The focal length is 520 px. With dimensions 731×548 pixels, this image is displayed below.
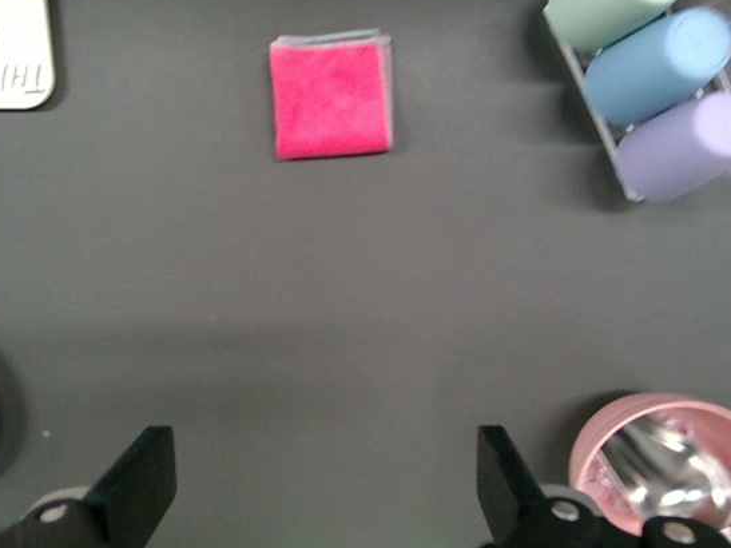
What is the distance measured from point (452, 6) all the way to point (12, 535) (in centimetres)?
55.9

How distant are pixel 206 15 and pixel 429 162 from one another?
0.280m

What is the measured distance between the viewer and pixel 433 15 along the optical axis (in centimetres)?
52.7

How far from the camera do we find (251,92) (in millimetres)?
541

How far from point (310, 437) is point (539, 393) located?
0.275m

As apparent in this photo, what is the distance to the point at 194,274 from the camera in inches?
22.88

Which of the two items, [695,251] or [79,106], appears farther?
[695,251]

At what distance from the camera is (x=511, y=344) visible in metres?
0.600

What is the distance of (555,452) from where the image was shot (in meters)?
0.628

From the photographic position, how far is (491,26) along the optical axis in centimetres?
53.0

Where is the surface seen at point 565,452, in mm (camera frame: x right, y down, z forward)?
(240, 213, 628)

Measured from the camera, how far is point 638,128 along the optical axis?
479 millimetres

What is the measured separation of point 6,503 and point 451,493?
0.556m

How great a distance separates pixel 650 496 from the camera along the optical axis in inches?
22.76

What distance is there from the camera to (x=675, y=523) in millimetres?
99

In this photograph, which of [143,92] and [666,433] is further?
[666,433]

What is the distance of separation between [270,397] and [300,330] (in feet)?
0.297

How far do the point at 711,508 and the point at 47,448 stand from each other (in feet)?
2.496

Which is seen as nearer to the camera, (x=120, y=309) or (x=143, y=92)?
(x=143, y=92)

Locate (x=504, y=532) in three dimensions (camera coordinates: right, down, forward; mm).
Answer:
(32, 59, 121)

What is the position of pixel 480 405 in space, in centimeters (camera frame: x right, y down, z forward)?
(13.5, 15.5, 61.5)
